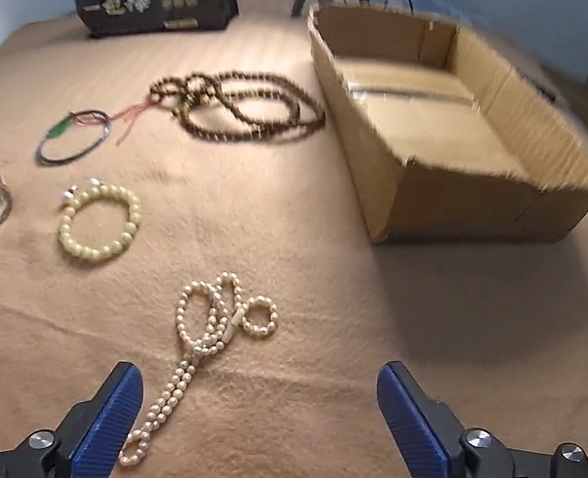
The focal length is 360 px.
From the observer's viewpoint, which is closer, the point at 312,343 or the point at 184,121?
the point at 312,343

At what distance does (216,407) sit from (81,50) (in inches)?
19.64

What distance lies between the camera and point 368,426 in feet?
0.477

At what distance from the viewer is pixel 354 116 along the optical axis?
18.1cm

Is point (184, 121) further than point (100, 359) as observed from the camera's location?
Yes

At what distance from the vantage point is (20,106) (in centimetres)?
30.7

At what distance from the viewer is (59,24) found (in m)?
0.482

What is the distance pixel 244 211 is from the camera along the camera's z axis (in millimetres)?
215

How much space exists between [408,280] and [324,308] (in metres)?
0.051

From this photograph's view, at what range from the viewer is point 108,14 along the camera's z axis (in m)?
0.392

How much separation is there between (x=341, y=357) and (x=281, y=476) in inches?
2.48

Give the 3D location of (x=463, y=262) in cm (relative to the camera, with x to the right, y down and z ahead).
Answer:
(10.4, 1.2, 20.1)

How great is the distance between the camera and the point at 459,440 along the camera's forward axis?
6.7cm

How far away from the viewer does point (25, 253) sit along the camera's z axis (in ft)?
0.626

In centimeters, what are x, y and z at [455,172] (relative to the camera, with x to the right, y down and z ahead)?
(7.3, -3.1, 15.0)

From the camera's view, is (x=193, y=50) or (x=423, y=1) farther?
(x=423, y=1)

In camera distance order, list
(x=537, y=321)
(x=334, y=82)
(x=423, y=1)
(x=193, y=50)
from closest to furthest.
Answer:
(x=537, y=321) < (x=334, y=82) < (x=193, y=50) < (x=423, y=1)

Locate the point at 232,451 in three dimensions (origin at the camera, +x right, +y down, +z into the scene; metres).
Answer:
(-0.025, 0.093, 0.136)

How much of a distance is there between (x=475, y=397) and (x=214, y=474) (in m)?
0.132

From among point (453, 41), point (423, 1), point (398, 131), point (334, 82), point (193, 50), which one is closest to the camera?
point (334, 82)

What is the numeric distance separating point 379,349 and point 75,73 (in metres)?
0.436

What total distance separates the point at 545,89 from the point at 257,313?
46.3 centimetres

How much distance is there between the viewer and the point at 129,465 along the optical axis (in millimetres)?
126
